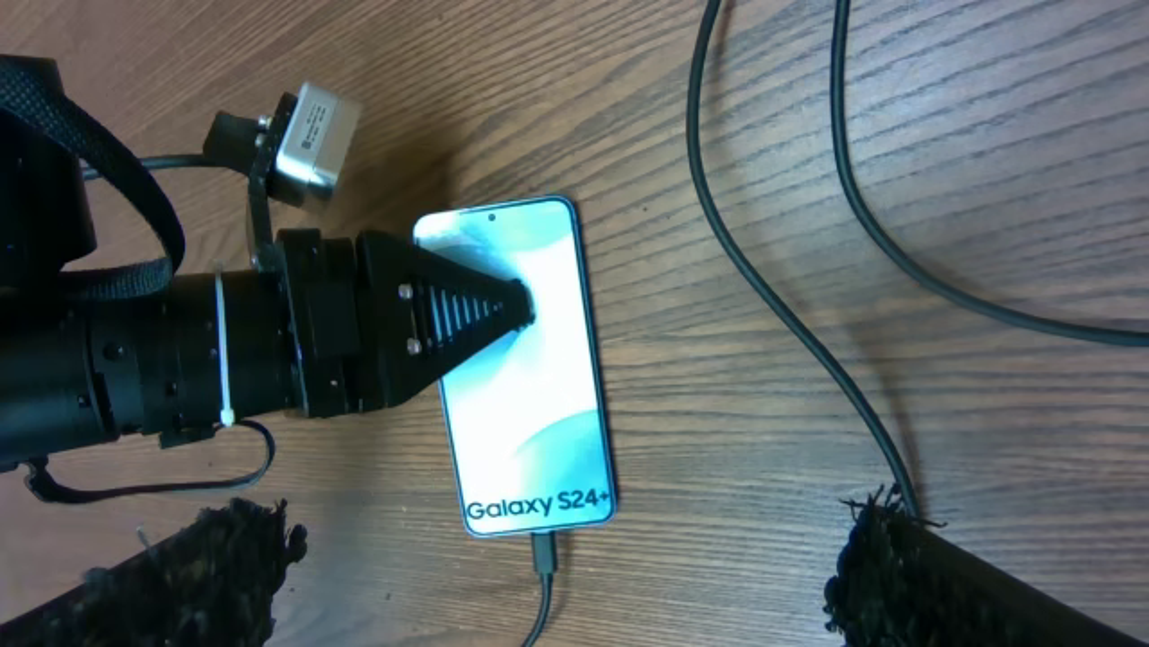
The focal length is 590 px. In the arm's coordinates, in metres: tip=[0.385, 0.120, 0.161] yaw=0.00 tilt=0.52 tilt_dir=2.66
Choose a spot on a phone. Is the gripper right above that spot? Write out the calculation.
Phone: pixel (525, 412)
Spot straight below the gripper: (754, 335)
Gap right in the picture ≈ -0.102 m
Gap up in the picture ≈ -0.046 m
Picture right, in the arm's axes = (cos(yaw), sin(yaw)) = (cos(0.00), sin(0.00)) = (1.000, 0.000)
Picture up, in the arm's axes = (-sin(yaw), cos(yaw)) = (0.000, 1.000)
Move = gap right × picture right + gap up × picture up = -0.102 × (1.000, 0.000) + (-0.046) × (0.000, 1.000) = (-0.102, -0.046) m
Goal = tip + move = (0.385, 0.120) + (-0.102, -0.046) = (0.283, 0.074) m
Distance to move = √((-0.102)² + (-0.046)²) = 0.112 m
Lined up (within 0.02 m)? 0.112 ≥ 0.02, so no
